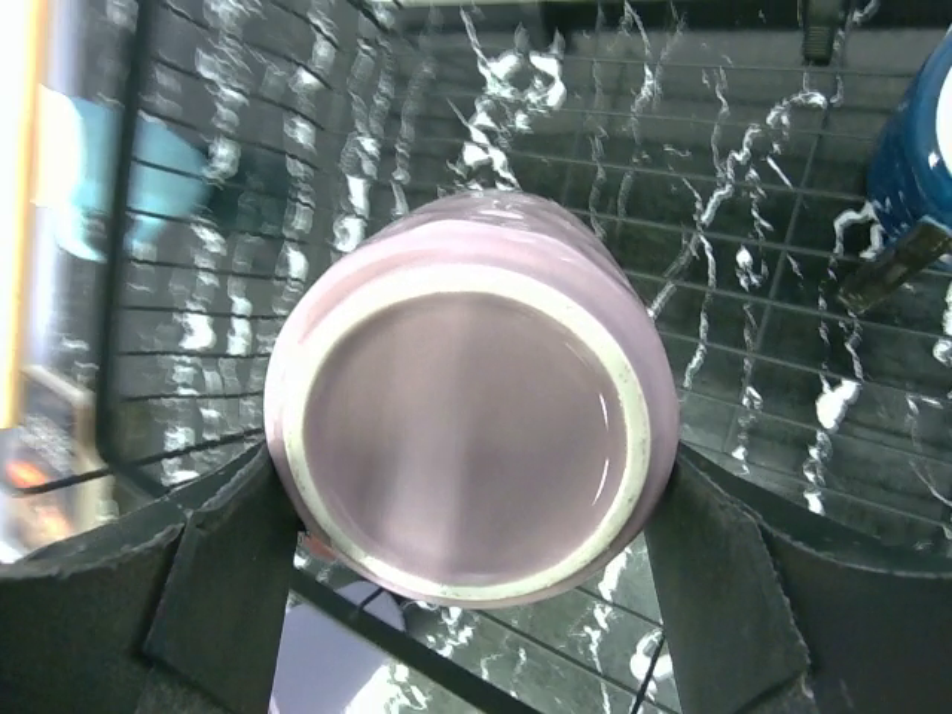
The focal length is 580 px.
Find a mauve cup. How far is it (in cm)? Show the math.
Position in the image: (470, 400)
Edge pixels: (305, 524), (639, 301)
Size in the image = √((639 − 305)² + (524 − 301)²) = 402 px
Actual size ≈ 7.9 cm
Distance from the camera = focal length × actual size / size in the image = 580 × 7.9 / 402 = 11.4 cm
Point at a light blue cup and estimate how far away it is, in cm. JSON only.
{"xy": [167, 189], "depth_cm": 46.0}
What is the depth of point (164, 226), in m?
0.524
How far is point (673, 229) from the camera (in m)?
0.315
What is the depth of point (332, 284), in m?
0.104
